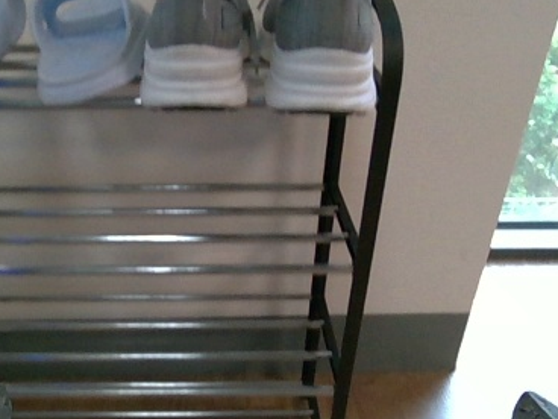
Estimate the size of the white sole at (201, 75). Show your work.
Actual size ≈ 8.1 cm
Edges: (143, 75), (241, 75)
Size in pixels = 241 - 143 = 98 px
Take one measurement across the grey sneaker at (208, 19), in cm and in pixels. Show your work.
Actual size ≈ 8.1 cm
Edges: (152, 14), (252, 23)
Size in pixels = √((252 - 152)² + (23 - 14)²) = 100 px
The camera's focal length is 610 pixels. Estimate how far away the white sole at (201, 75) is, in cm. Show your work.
Distance from the camera = focal length · actual size / size in pixels = 610 · 8.1 / 98 = 50.4 cm
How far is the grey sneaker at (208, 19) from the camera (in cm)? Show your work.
Distance from the camera = focal length · actual size / size in pixels = 610 · 8.1 / 100 = 49.4 cm
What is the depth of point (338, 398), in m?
0.707
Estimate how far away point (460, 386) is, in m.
0.957
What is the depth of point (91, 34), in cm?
48.5
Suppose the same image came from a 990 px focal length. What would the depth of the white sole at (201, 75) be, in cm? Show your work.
Distance from the camera = focal length · actual size / size in pixels = 990 · 8.1 / 98 = 81.8 cm
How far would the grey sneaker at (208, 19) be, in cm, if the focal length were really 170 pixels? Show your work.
Distance from the camera = focal length · actual size / size in pixels = 170 · 8.1 / 100 = 13.8 cm
